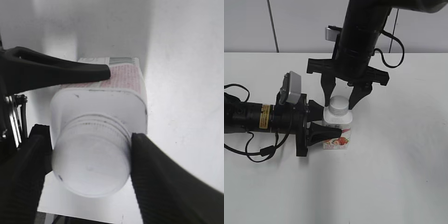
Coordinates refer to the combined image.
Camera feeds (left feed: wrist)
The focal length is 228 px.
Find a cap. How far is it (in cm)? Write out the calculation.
Position in the image: (91, 163)
Edge pixels: (91, 114), (91, 197)
Size in the image = 197 - 114 = 83 px
True size ≈ 3.6 cm
Distance from the camera = focal length * true size / size in the image = 228 * 3.6 / 83 = 9.9 cm
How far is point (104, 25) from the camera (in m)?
0.205
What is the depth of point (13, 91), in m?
0.125
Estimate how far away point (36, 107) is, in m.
0.242
